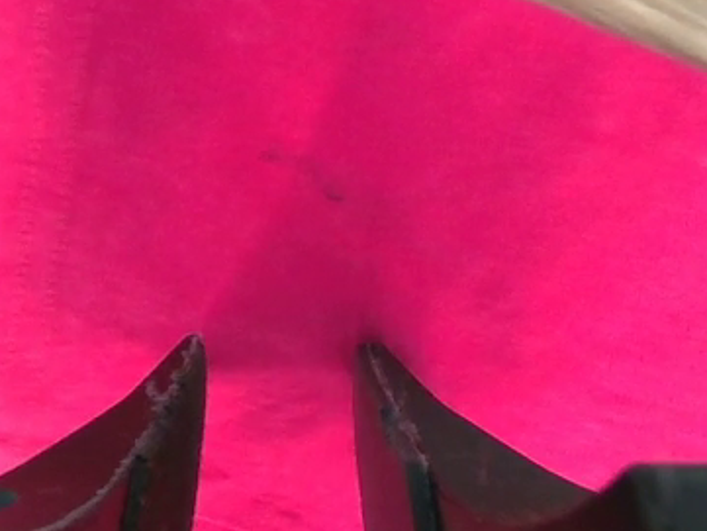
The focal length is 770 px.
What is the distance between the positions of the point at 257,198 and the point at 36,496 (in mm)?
77

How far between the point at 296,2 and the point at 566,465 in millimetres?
106

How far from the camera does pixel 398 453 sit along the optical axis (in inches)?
3.60

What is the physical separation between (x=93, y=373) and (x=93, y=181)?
0.143 feet

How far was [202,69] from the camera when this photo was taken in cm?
13.2

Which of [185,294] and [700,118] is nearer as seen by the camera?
[700,118]

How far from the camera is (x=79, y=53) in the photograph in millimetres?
132

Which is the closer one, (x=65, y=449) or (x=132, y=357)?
(x=65, y=449)

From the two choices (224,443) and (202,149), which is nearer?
(202,149)

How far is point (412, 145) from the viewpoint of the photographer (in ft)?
0.44

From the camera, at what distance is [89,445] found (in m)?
0.09

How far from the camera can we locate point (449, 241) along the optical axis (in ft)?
0.47

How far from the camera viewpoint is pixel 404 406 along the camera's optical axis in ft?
0.36

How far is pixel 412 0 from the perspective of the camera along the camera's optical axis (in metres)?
0.12

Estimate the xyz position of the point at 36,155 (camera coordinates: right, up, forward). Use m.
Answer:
(-0.060, 0.021, 0.141)

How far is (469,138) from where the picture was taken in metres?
0.13

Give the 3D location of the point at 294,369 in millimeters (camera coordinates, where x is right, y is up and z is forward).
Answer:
(-12, -21, 156)

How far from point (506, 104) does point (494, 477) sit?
0.07 m

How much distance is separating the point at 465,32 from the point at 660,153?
39 mm

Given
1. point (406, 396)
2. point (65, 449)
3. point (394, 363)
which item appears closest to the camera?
point (65, 449)

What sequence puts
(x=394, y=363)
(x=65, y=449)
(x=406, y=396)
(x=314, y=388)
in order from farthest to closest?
(x=314, y=388)
(x=394, y=363)
(x=406, y=396)
(x=65, y=449)

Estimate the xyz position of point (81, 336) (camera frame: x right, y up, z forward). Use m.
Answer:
(-0.057, -0.015, 0.157)

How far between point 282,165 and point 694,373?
86 mm
